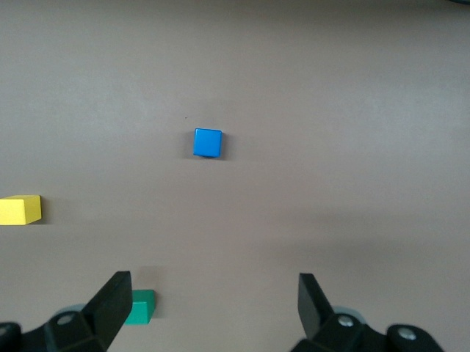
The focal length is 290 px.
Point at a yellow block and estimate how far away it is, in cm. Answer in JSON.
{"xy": [18, 209], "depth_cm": 50.9}
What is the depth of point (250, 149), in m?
0.583
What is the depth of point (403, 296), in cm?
63.1
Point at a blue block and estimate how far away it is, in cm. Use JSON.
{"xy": [208, 139], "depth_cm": 52.6}
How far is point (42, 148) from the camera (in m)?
0.568
